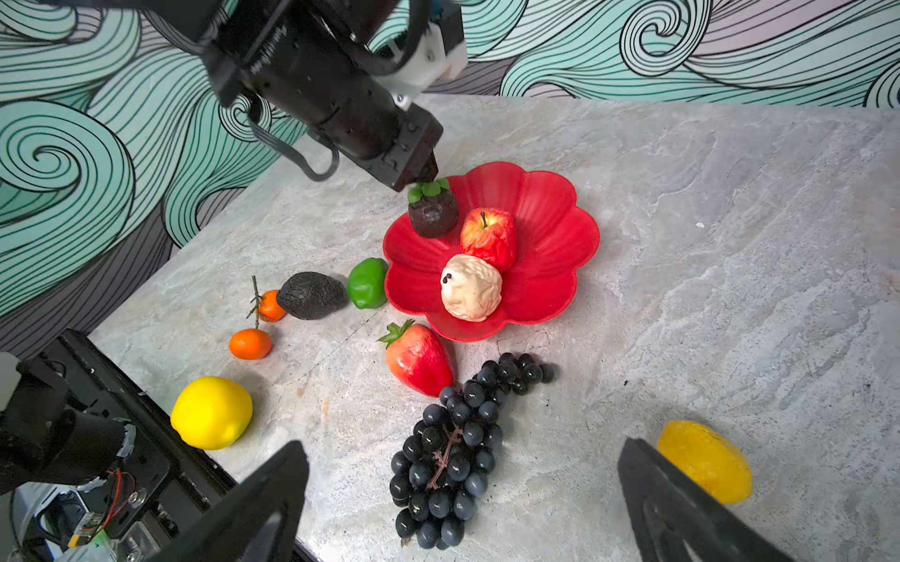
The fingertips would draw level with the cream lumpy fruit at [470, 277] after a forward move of 21.5 cm.
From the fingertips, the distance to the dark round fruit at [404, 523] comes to 20.5 cm.
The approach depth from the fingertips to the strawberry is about 18.5 cm.
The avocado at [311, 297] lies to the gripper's left.
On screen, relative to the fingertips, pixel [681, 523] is lower.
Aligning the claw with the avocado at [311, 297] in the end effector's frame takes 18.3 cm left and 10.9 cm down.
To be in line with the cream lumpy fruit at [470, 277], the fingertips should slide 1.1 cm right.
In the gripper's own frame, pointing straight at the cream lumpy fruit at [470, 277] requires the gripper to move down.
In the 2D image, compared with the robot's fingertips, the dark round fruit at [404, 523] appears lower.
